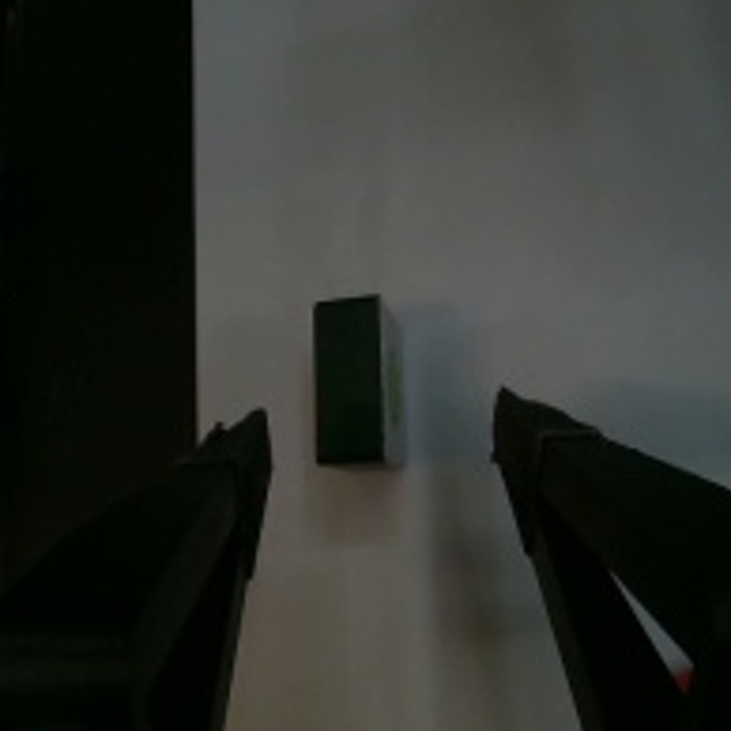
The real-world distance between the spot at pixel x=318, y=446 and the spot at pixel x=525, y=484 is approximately 6.5 cm.
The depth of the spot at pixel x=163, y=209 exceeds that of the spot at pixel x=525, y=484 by 11.2 cm.
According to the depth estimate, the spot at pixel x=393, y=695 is 19.1 cm from the camera.
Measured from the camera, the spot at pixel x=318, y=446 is 17.1 cm away.
